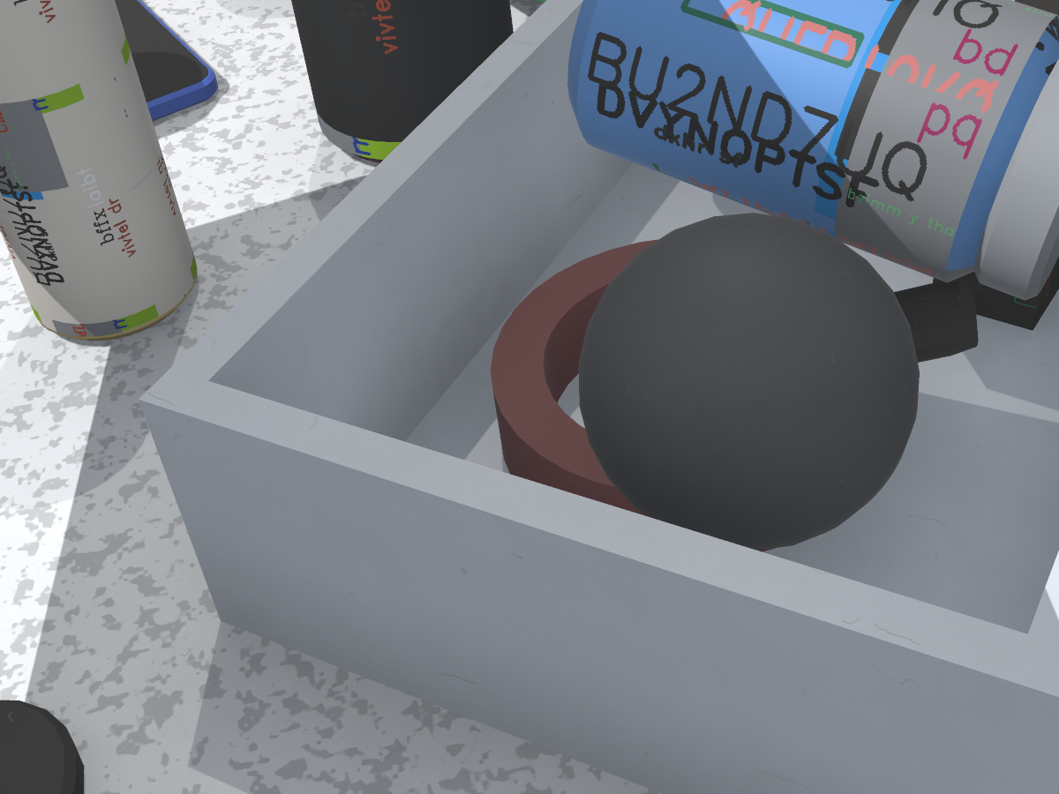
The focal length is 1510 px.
Is distance camera to the ball at 748,380 smaller than 660 millimeters? Return a boolean.
Answer:
true
ok so the surface at 729,384 and the surface at 567,210, which one is further away from the camera in this shot
Reply in plain English.
Answer:
The surface at 567,210, by depth.
Seen from the camera, which is farther off, the surface at 161,56 or the surface at 859,281? Reply in plain English.
Answer:
The surface at 161,56, I'd say.
Work out which of the surface at 49,303 and the surface at 232,731 is closer to the camera. Reply in plain English.
Answer:
The surface at 232,731, I think.
How far from the camera would you say the surface at 1031,479 is? A rough figure will do. Reply in plain English.
Answer:
Approximately 382 millimeters.
